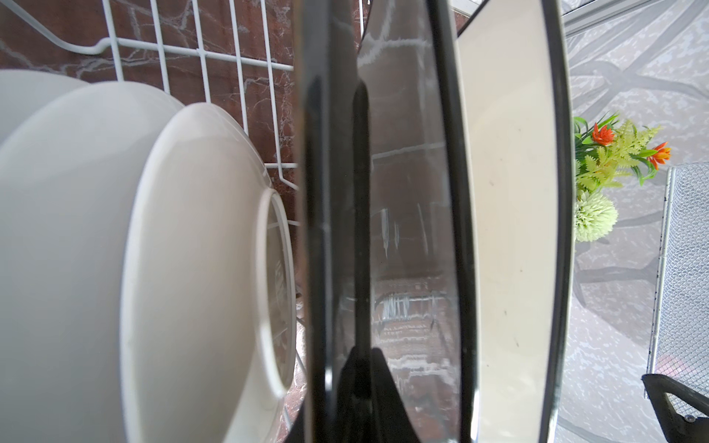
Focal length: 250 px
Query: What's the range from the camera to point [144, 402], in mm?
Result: about 61 millimetres
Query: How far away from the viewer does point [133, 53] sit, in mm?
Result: about 186 millimetres
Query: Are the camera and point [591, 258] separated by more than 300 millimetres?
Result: yes
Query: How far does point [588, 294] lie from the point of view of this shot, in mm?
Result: about 530 millimetres
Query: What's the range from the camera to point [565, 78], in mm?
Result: about 77 millimetres
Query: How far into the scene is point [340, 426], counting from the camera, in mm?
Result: about 62 millimetres
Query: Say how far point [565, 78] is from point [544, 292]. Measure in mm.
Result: about 69 millimetres
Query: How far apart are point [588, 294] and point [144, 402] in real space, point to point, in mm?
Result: about 732 millimetres
